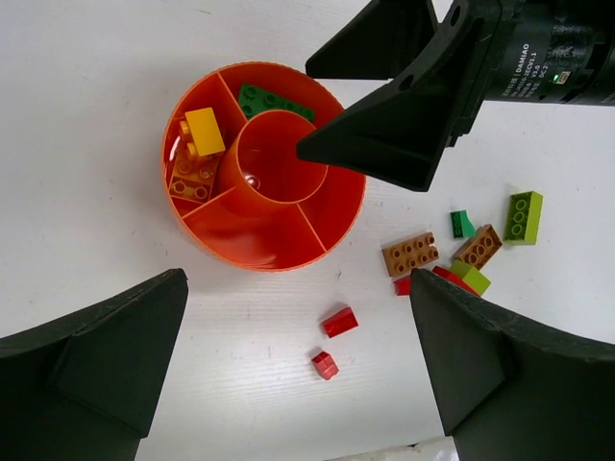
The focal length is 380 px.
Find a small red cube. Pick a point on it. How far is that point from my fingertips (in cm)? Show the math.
Where the fingertips would meet: at (295, 276), depth ≈ 14.9 cm
Small red cube: at (323, 362), depth ≈ 35.5 cm
Forward = object depth - fingertip depth = 35.5 - 14.9 = 20.6 cm
Right of the fingertips ≈ 1.8 cm
Down from the fingertips ≈ 10.4 cm
Total distance = √(forward² + right² + down²) = √(20.6² + 1.8² + 10.4²) = 23.1 cm
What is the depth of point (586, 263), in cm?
52.6
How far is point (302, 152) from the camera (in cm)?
22.2
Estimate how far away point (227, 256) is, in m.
0.326
